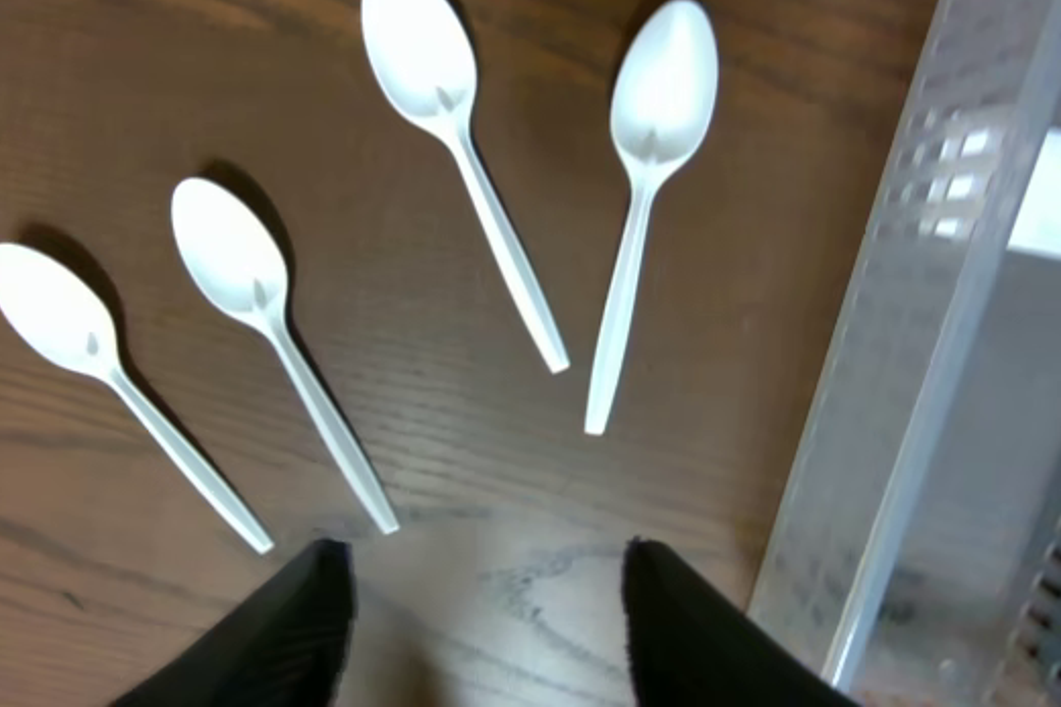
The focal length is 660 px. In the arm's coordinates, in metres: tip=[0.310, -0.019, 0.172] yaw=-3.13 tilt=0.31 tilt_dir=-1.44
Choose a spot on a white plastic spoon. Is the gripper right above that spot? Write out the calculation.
White plastic spoon: at (56, 312)
Going straight down, the gripper lands at: (494, 358)
Gap right in the picture ≈ -0.183 m
Gap up in the picture ≈ 0.018 m
Picture right, in the arm's axes = (cos(yaw), sin(yaw)) = (cos(-3.13), sin(-3.13)) = (-1.000, -0.012)
Picture up, in the arm's axes = (-sin(yaw), cos(yaw)) = (0.012, -1.000)
Move = gap right · picture right + gap up · picture up = -0.183 · (-1.000, -0.012) + 0.018 · (0.012, -1.000) = (0.183, -0.016) m
Target = tip + move = (0.310, -0.019) + (0.183, -0.016) = (0.493, -0.035) m
Distance to move = √(0.183² + (-0.016)²) = 0.184 m
Lined up (within 0.02 m)? 0.184 ≥ 0.02, so no
